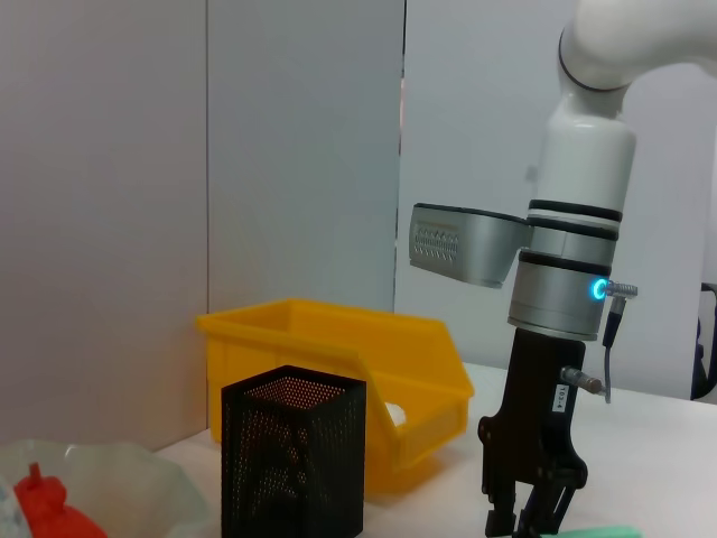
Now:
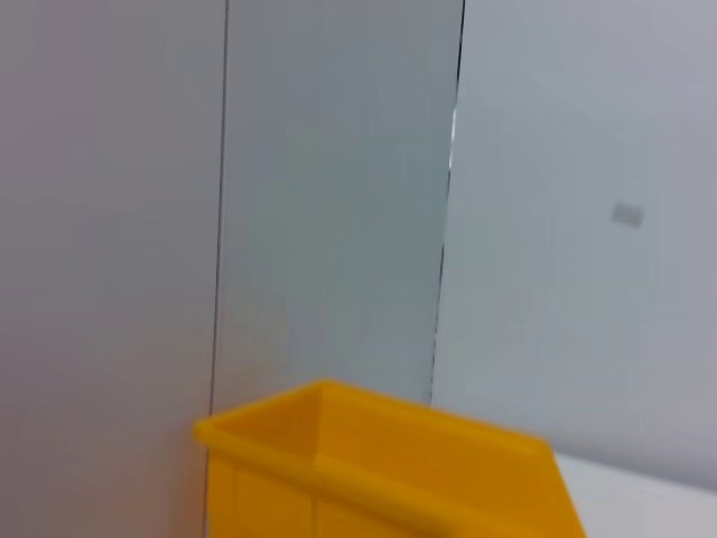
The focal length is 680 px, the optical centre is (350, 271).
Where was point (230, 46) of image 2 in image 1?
[210, 51]
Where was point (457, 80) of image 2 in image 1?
[401, 70]
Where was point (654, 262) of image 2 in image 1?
hidden
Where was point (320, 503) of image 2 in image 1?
[281, 357]
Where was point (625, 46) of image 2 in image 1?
[529, 37]
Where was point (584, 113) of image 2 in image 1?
[500, 93]
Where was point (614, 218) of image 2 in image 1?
[527, 179]
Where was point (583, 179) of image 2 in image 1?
[502, 146]
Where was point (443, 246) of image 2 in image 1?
[396, 206]
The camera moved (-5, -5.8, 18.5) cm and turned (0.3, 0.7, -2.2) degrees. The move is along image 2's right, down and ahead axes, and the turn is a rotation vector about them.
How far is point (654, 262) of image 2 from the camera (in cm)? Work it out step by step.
In image 1: hidden, so can't triangulate
Depth by eye ≈ 71.3 cm
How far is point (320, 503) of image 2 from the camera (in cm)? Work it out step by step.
In image 1: (281, 357)
Lens distortion: small
Without the rotation = (281, 357) rotated by (-0.3, -0.7, 2.2) degrees = (269, 358)
Disparity in y = 358 − 503 = -145 px
Pixels from centre = 358 − 271 = 87 px
Depth = (focal length × move down − pixels from centre × move ahead) ÷ disparity = (680 × (-5.8) − 87 × 18.5) ÷ (-145) = (-3944 − 1609.5) ÷ (-145) = -5553.5 ÷ (-145) = 38.3 cm
